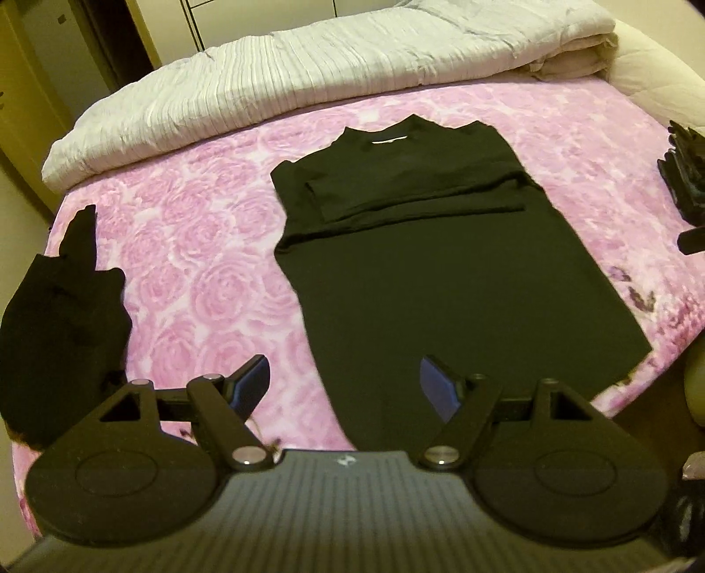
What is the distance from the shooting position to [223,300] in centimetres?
48.0

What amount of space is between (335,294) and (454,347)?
0.17m

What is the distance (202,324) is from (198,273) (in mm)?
101

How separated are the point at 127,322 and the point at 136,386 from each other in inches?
19.20

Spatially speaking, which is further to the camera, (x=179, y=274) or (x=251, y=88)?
(x=251, y=88)

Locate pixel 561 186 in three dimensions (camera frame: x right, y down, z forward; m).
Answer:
(0.413, -0.208, 0.517)

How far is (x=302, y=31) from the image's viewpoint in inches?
32.43

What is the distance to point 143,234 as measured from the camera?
1.892 ft

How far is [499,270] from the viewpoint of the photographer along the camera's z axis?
1.440ft

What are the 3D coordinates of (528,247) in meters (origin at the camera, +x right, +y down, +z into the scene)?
(0.279, -0.071, 0.453)

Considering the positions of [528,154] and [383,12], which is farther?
[383,12]

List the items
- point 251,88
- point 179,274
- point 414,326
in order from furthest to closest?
point 251,88 → point 179,274 → point 414,326

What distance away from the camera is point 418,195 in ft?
1.70

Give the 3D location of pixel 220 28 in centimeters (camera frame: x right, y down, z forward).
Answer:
(-68.2, -140.2, 120.9)

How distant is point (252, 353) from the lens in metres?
0.43

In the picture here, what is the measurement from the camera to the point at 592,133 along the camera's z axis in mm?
597

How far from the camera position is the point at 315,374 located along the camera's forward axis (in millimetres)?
411

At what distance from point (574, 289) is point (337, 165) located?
18.22 inches

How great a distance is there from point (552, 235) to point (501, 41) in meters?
0.67

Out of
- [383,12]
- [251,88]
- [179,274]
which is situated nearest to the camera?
[179,274]

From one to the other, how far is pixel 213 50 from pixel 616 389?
1.41 m

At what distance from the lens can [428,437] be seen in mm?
346

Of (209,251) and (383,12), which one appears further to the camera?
(383,12)
